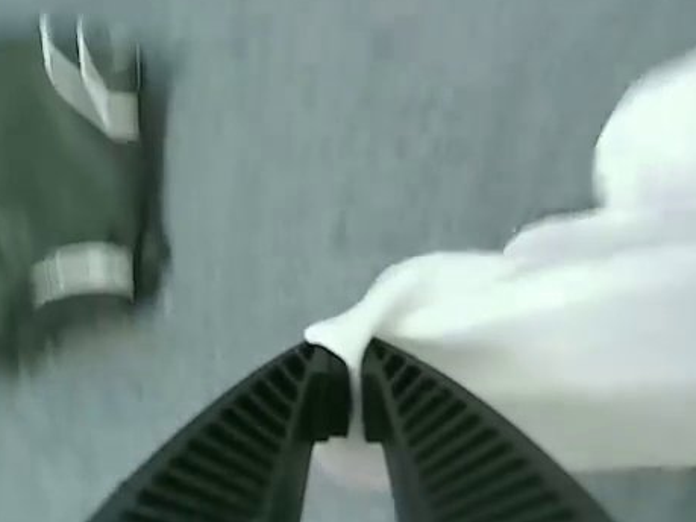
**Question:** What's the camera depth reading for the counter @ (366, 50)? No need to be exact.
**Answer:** 15 in

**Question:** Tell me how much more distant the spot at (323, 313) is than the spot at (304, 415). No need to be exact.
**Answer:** 9 in

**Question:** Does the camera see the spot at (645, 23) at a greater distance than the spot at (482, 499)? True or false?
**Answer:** true

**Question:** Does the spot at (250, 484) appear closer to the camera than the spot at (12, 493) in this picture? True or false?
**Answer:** true

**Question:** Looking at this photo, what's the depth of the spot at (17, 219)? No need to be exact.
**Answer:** 15 in

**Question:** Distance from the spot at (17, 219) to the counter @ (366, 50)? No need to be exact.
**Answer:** 8 in

